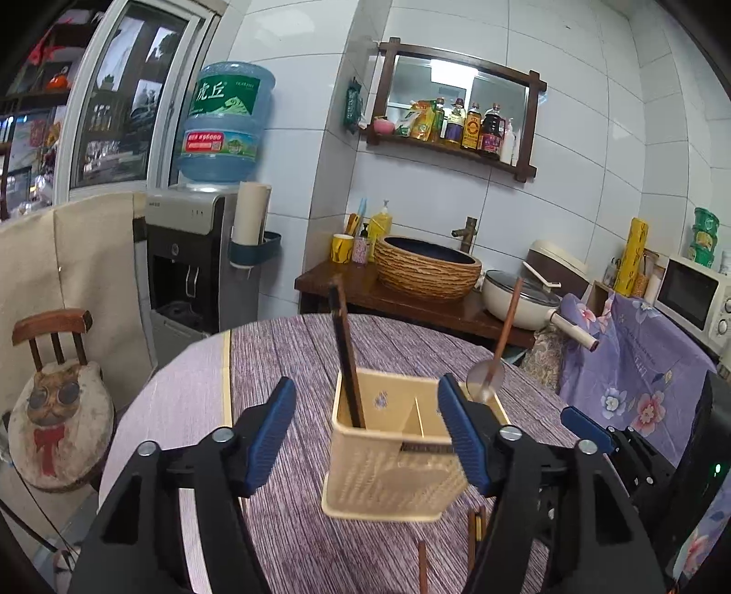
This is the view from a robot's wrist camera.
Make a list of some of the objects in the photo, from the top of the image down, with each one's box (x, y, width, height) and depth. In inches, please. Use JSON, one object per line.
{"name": "blue water jug", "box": [178, 62, 97, 122], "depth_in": 22.0}
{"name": "black water dispenser", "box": [145, 184, 134, 183], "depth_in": 28.2}
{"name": "yellow pump bottle", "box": [368, 200, 24, 62], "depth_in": 44.2}
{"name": "yellow cup", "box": [330, 233, 24, 31], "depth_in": 42.9}
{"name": "brown woven basin", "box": [375, 235, 107, 65], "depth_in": 31.7}
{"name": "white cooking pot", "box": [482, 266, 117, 85], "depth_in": 28.5}
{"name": "brown wooden chopstick", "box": [328, 275, 38, 154], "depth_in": 8.3}
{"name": "spoon with wooden handle", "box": [479, 276, 45, 127], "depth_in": 8.7}
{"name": "beige plastic utensil holder", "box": [321, 369, 146, 153], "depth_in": 7.2}

